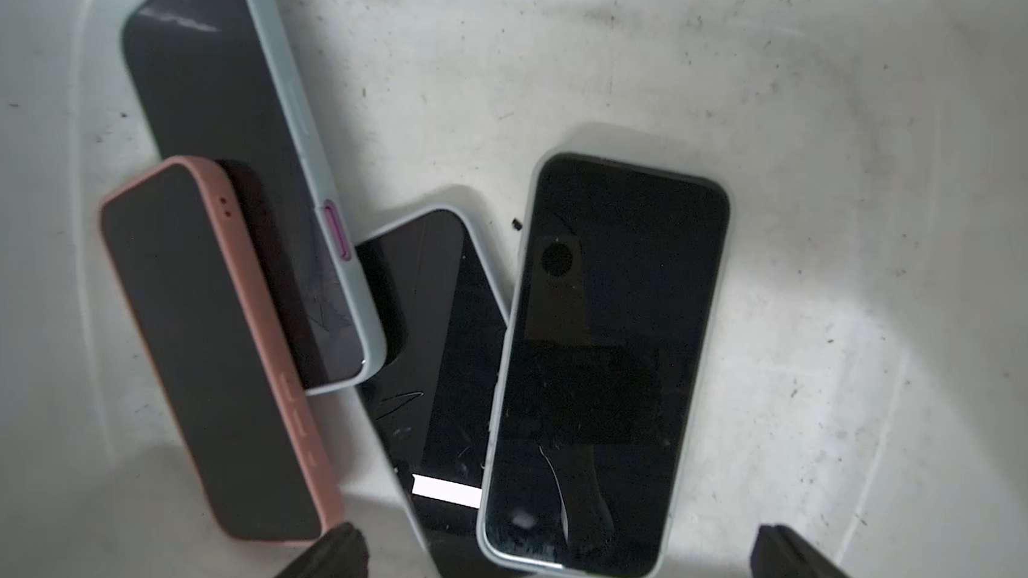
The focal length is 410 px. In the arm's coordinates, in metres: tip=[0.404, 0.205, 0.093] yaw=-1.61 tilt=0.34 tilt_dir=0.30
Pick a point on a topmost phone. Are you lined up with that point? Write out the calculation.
Topmost phone: at (602, 369)
Going straight down, the gripper lands at: (580, 425)
Error right in the image ≈ 0.007 m
Error up in the image ≈ 0.020 m
Image right, in the arm's axes = (cos(yaw), sin(yaw)) = (cos(-1.61), sin(-1.61)) = (-0.039, -0.999)
Image up, in the arm's axes = (-sin(yaw), cos(yaw)) = (0.999, -0.039)
Move = error right × image right + error up × image up = 0.007 × (-0.039, -0.999) + 0.020 × (0.999, -0.039) = (0.020, -0.008) m
Goal = tip + move = (0.404, 0.205) + (0.020, -0.008) = (0.424, 0.197) m
Distance to move = √(0.020² + (-0.008)²) = 0.022 m
Lined up (within 0.02 m)? 0.022 ≥ 0.02, so no
